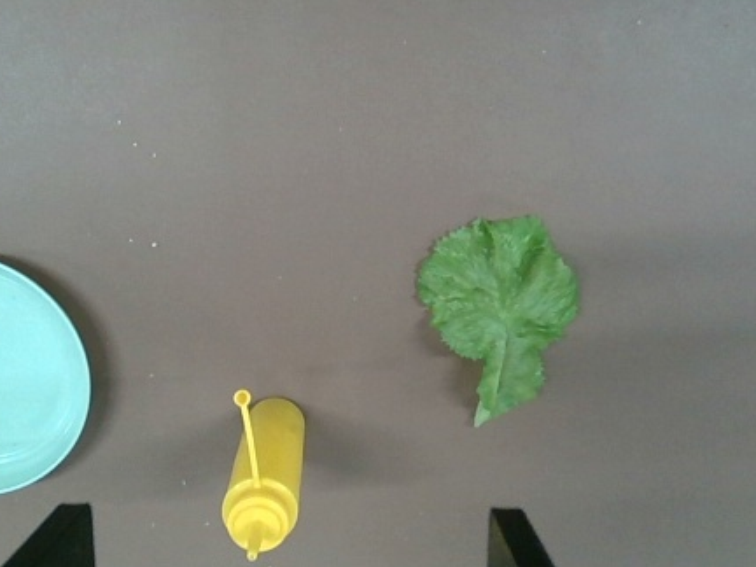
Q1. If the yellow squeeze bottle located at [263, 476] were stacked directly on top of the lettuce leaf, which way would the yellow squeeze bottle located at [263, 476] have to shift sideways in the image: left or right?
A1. right

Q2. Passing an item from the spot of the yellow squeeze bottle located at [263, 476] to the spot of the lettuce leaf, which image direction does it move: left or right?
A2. right

